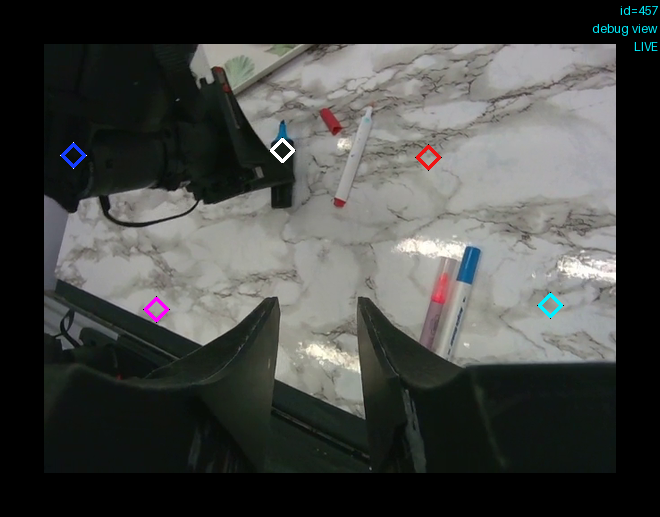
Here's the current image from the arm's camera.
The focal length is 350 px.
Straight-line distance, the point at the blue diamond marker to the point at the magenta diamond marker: 33.1 centimeters.
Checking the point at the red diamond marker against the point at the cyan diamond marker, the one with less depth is the point at the cyan diamond marker.
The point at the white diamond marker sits 38.3 centimeters from the camera.
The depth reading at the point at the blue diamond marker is 19.9 centimeters.
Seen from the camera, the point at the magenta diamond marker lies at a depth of 48.7 centimeters.
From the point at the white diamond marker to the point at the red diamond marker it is 15.7 centimeters.
